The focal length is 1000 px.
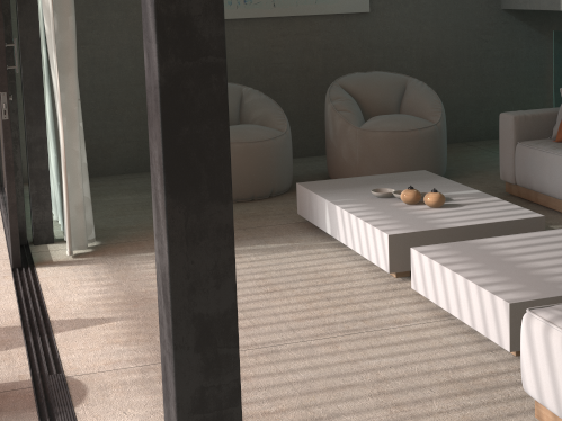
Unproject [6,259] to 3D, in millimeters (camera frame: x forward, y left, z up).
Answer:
(5856, 1604, -281)

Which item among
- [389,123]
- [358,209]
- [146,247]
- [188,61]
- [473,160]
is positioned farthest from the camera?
[473,160]

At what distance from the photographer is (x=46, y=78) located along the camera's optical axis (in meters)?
6.10

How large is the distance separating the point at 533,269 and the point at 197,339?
9.36 ft

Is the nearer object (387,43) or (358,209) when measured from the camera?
(358,209)

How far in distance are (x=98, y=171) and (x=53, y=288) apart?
303 cm

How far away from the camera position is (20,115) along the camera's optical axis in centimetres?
785

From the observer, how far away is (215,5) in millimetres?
1680

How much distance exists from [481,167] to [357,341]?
3.95 metres

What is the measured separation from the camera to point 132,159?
8195mm

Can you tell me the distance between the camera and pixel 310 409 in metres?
3.67

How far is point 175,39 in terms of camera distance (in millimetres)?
1671

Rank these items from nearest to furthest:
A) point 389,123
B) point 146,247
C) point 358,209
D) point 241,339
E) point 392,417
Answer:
1. point 392,417
2. point 241,339
3. point 358,209
4. point 146,247
5. point 389,123

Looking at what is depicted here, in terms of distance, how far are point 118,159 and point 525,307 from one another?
15.9 ft

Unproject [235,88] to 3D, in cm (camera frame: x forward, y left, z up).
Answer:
(759, 35, 94)

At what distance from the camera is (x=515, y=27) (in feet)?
29.6

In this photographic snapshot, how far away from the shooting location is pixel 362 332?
14.5ft

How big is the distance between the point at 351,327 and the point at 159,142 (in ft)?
9.45

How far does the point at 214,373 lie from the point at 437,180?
461cm

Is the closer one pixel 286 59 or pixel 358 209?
pixel 358 209

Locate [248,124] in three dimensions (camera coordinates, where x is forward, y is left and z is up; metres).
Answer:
(7.24, 0.24, 0.63)

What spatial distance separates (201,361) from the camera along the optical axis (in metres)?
1.81

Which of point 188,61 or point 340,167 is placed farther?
point 340,167
